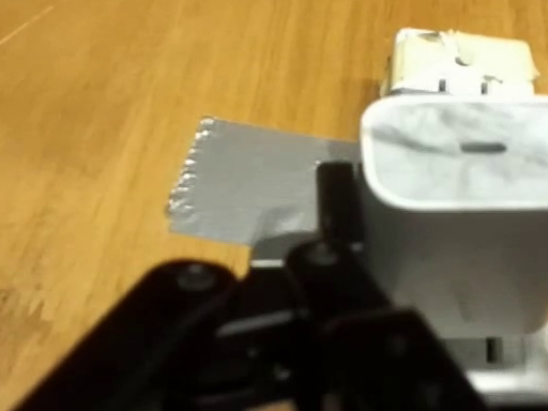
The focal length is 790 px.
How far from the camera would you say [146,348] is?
4.00 inches

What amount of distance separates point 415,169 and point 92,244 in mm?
121

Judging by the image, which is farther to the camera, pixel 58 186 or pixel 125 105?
pixel 125 105

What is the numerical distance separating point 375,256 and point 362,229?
1.1 cm

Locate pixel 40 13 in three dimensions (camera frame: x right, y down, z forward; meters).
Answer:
(-0.086, -0.071, 0.295)

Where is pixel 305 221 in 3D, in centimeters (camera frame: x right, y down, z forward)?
(1.0, 0.5, 23.5)

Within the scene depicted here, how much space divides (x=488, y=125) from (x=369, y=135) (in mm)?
23

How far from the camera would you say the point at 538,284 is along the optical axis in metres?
0.151

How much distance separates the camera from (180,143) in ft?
0.836

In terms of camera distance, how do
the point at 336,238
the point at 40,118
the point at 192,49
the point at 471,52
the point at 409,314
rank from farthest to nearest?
the point at 192,49 → the point at 40,118 → the point at 471,52 → the point at 336,238 → the point at 409,314

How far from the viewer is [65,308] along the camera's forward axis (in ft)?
0.712

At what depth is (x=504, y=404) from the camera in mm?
99

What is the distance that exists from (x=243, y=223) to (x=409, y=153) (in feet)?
0.330

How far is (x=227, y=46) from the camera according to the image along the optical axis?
28.5 cm

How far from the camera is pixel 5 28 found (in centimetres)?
29.0

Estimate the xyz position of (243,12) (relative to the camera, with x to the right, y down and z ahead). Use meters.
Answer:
(-0.011, -0.073, 0.297)

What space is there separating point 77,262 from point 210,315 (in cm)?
12.6

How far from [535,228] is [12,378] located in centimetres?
13.6

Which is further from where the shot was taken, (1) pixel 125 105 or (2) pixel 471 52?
(1) pixel 125 105

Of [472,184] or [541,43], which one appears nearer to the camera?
[472,184]

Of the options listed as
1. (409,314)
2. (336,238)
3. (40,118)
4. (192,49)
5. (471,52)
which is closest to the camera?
(409,314)

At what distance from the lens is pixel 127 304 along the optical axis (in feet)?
0.362

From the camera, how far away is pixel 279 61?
27.9 centimetres
